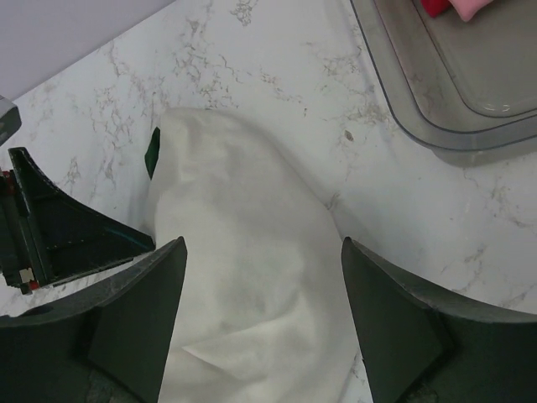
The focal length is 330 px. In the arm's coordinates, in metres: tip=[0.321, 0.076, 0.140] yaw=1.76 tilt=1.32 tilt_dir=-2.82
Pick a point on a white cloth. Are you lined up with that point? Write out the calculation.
White cloth: pixel (265, 333)
Going straight down, the gripper lands at: (322, 281)
Error right in the image ≈ -0.043 m
Error up in the image ≈ -0.032 m
Image right, in the arm's axes = (cos(yaw), sin(yaw)) = (cos(1.76), sin(1.76)) = (-0.188, 0.982)
Image up, in the arm's axes = (-sin(yaw), cos(yaw)) = (-0.982, -0.188)
Move = error right × image right + error up × image up = -0.043 × (-0.188, 0.982) + (-0.032) × (-0.982, -0.188) = (0.040, -0.036) m
Goal = tip + move = (0.321, 0.076) + (0.040, -0.036) = (0.361, 0.040) m
Distance to move = √(0.040² + (-0.036)²) = 0.054 m
Lined up (within 0.02 m)? 0.054 ≥ 0.02, so no
